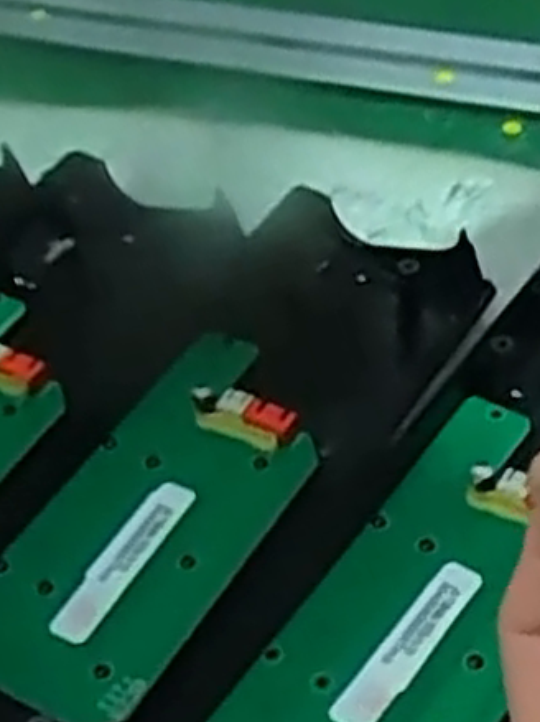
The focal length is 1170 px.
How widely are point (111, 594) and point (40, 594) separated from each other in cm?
1.7

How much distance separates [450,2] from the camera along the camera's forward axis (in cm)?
63.7

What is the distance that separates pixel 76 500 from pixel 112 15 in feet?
0.853

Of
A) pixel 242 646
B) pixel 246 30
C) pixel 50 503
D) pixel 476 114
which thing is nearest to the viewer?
pixel 242 646

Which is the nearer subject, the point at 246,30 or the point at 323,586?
the point at 323,586

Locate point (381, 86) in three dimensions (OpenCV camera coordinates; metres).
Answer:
(0.041, -0.098, 0.444)

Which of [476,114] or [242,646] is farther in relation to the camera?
[476,114]

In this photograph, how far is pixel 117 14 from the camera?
1.624ft

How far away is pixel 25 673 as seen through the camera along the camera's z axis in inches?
10.45

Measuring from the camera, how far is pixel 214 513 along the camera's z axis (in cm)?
29.2

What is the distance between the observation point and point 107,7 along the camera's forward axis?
0.496 metres

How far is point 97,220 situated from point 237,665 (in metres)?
0.168

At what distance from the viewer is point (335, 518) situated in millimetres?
287

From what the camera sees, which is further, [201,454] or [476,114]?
[476,114]

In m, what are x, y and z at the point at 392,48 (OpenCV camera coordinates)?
(0.047, -0.115, 0.458)

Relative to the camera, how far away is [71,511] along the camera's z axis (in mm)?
295

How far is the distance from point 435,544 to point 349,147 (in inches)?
6.96

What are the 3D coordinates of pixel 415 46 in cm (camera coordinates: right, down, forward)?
(5.5, -11.6, 45.8)

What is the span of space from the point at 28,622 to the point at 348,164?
0.196 metres

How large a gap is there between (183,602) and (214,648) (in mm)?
17

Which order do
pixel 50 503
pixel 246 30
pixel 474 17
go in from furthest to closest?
1. pixel 474 17
2. pixel 246 30
3. pixel 50 503

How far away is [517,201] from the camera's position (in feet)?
1.226

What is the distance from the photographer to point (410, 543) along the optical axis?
0.278 metres
